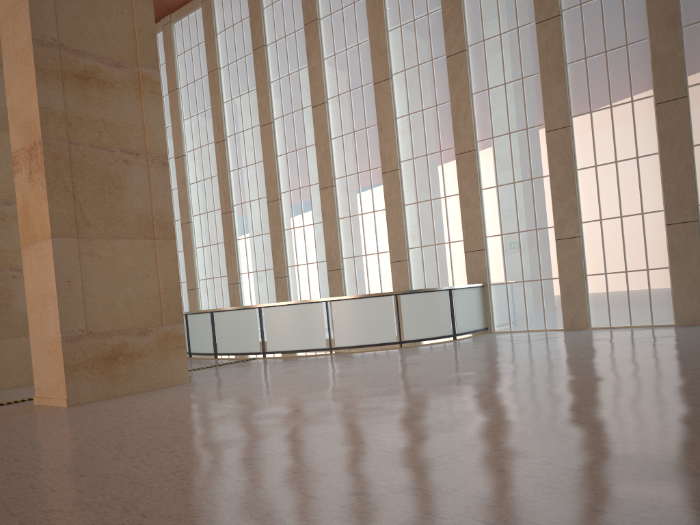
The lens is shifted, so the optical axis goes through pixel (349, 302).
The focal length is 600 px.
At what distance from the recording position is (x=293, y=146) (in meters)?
26.8

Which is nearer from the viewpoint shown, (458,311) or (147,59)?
(147,59)

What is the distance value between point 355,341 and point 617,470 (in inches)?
542

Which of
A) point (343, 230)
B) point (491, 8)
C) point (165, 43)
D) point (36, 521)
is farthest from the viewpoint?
point (165, 43)

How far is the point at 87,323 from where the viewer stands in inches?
511

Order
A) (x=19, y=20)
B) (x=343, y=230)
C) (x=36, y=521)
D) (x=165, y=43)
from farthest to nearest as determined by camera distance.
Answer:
(x=165, y=43)
(x=343, y=230)
(x=19, y=20)
(x=36, y=521)

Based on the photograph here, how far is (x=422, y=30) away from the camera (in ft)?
73.3

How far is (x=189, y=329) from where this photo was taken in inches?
900

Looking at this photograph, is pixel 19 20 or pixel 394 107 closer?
pixel 19 20

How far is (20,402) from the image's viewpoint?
1396 cm

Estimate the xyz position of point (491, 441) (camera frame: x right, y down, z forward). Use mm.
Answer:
(1537, 1507, 6554)

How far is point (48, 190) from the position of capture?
1250cm

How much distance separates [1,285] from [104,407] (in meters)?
8.46

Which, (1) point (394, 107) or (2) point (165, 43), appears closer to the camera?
(1) point (394, 107)

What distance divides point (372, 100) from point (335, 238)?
18.7 ft

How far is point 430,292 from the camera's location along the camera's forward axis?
19.2 meters

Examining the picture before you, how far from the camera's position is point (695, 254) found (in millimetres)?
17096

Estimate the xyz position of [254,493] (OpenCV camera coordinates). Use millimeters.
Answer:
(-869, 1742, 5515)

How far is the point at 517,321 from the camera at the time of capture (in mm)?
20723

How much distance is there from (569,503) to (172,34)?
33011 mm

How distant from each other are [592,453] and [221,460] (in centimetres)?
393

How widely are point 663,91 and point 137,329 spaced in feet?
51.7

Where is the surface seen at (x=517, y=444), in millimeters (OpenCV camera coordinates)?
(1746, 1489, 6319)
